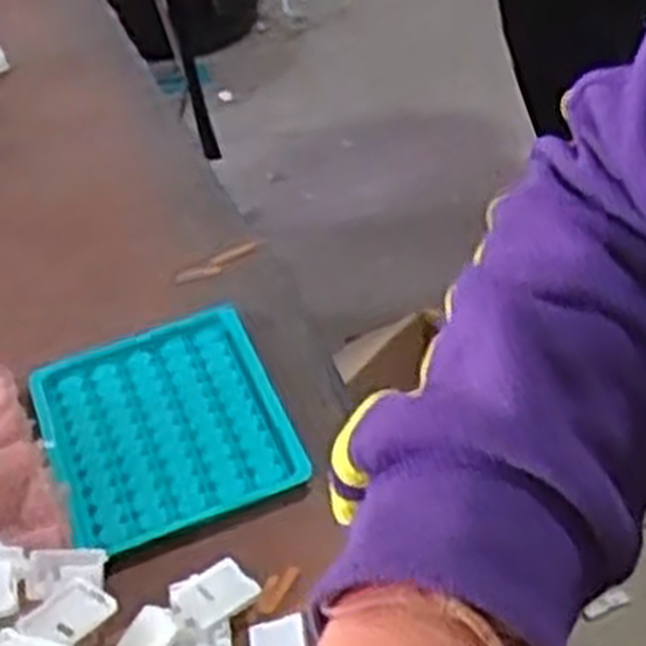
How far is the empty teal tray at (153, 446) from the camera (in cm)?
48.0
